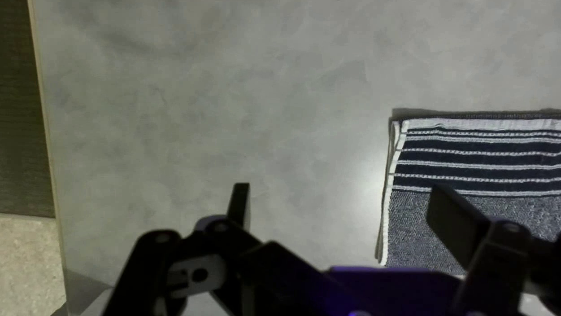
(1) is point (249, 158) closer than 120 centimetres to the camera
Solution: Yes
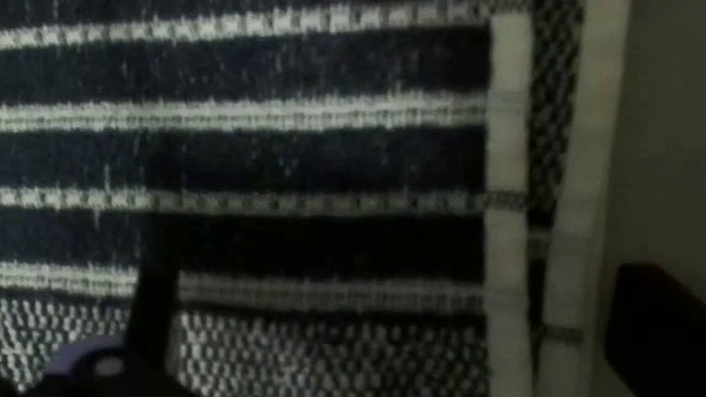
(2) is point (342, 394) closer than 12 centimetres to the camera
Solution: No
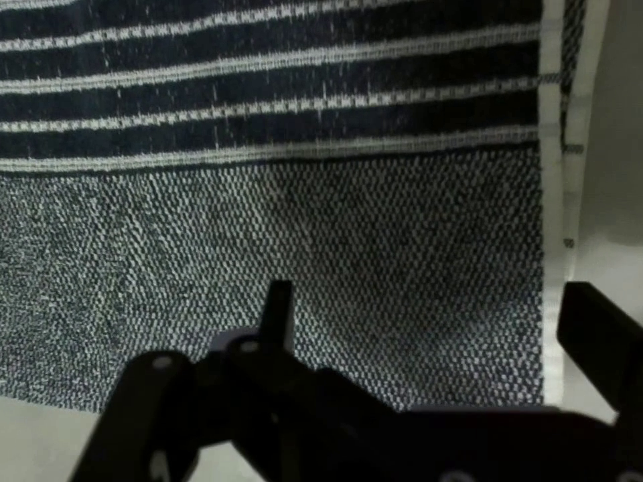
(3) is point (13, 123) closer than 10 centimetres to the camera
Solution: No
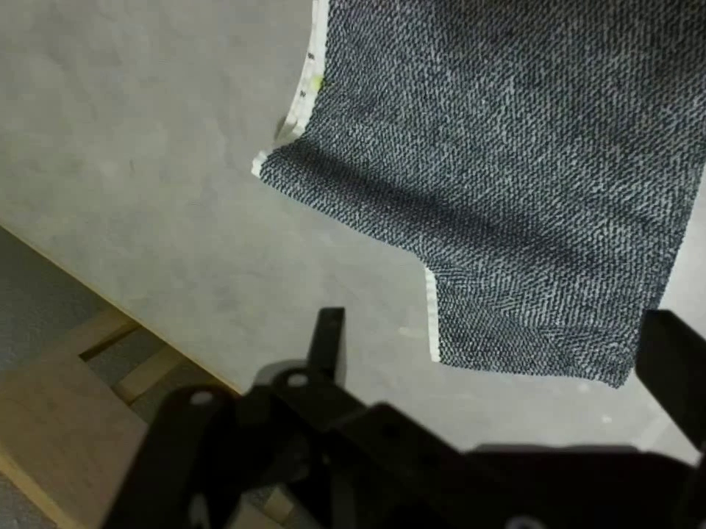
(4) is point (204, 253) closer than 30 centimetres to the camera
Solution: No
